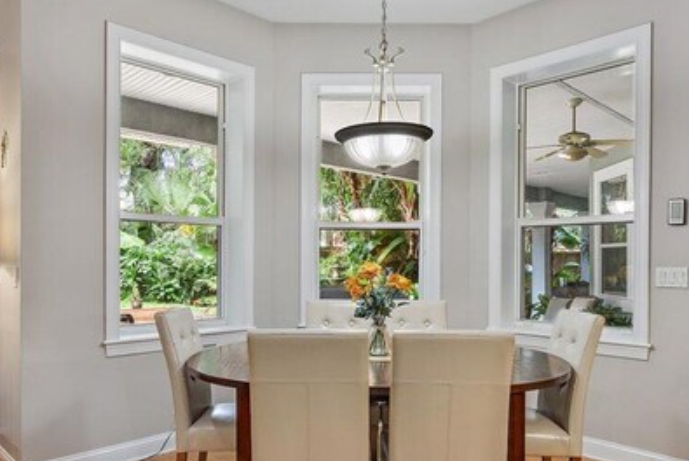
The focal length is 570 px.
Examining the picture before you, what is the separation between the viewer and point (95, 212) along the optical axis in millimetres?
3164

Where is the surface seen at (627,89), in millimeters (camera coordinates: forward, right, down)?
(3566, 1757, -872)

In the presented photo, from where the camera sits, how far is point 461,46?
406 centimetres

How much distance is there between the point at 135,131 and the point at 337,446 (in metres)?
2.55

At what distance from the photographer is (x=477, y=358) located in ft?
6.29

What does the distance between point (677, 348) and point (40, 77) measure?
369 cm

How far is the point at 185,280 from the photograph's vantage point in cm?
389

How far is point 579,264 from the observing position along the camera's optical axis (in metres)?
3.70

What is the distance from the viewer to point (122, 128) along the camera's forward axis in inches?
142

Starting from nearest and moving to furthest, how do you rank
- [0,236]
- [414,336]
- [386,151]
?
[414,336], [386,151], [0,236]

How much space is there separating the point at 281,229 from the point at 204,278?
2.10 ft

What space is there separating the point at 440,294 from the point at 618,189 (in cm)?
132

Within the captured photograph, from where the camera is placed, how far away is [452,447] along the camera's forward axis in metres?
1.96

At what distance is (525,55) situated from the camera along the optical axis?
12.4 ft

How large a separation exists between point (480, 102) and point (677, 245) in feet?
5.19

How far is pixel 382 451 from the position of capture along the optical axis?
104 inches

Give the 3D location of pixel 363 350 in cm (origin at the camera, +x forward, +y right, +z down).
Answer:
(191, 6, 40)

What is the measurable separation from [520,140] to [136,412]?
10.0ft

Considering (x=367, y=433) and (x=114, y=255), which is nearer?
(x=367, y=433)

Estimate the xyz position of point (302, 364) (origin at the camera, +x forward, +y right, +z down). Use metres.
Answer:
(1.93, -0.14, 0.46)

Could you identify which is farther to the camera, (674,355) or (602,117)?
(602,117)

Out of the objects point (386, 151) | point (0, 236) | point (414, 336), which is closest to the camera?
point (414, 336)

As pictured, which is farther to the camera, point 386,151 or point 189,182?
point 189,182
